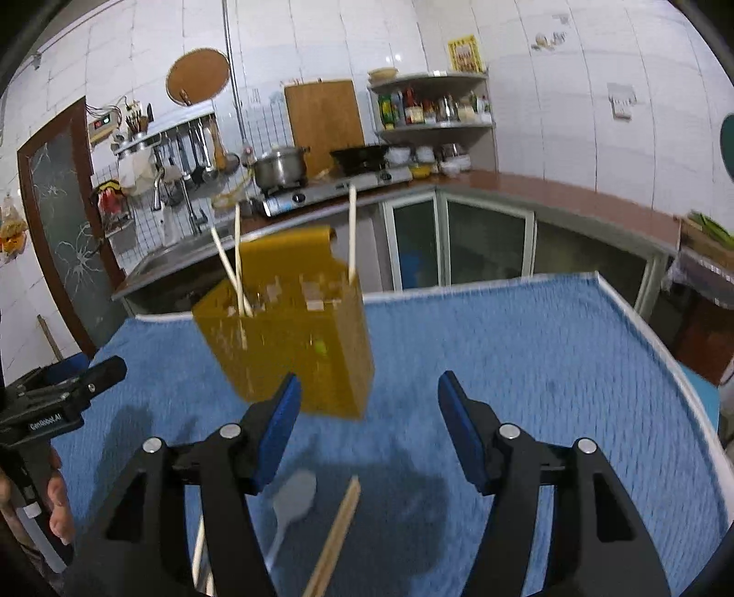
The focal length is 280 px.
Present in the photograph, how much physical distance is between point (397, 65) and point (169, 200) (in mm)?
1663

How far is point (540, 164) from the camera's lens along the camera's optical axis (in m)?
1.203

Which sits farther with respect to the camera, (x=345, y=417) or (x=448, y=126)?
(x=448, y=126)

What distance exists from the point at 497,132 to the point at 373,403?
172.6 cm

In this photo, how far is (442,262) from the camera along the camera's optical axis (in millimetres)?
1456

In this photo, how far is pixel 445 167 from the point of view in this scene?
1.476 m

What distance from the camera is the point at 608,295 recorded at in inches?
13.16

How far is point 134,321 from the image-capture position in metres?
0.495

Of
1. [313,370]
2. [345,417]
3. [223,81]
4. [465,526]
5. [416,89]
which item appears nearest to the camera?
[465,526]

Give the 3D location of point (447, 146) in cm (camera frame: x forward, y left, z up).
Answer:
(156.2, -51.1, 99.4)

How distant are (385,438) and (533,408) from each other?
149 millimetres

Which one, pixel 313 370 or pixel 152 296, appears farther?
pixel 152 296

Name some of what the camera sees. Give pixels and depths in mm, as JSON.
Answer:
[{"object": "towel", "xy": [527, 357], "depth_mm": 287}]

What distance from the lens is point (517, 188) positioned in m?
1.036

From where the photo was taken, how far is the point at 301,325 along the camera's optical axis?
20.7 centimetres

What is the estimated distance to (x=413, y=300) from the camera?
1.399 feet

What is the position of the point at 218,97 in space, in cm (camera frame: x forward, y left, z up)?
(105.3, 79.8, 108.8)

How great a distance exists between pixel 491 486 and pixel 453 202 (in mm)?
1317
